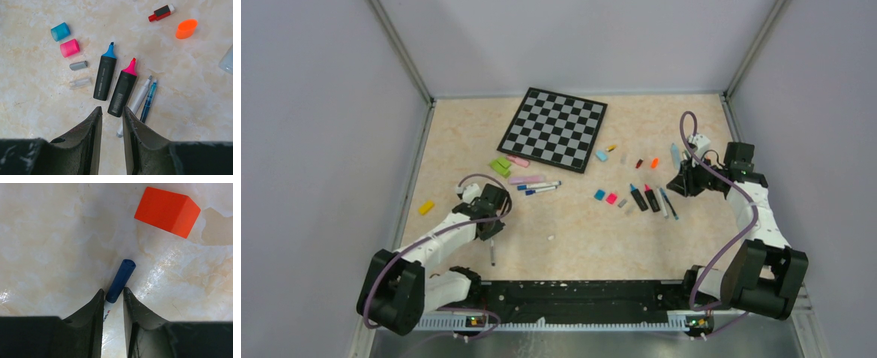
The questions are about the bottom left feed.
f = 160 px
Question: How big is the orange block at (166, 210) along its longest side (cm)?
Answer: ~4.7 cm

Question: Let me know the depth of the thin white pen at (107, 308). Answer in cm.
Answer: ~15.8 cm

